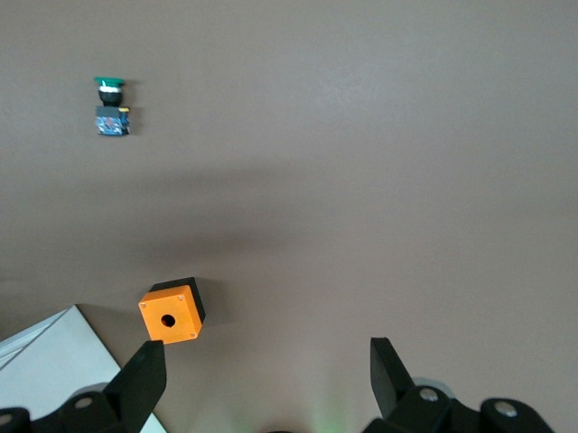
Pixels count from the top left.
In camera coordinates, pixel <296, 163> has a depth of 530 millimeters.
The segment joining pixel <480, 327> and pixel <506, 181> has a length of 258 millimeters.
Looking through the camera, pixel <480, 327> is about 606 millimeters away.
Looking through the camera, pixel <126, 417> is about 117 millimeters away.
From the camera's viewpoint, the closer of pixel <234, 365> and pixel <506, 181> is pixel <506, 181>.
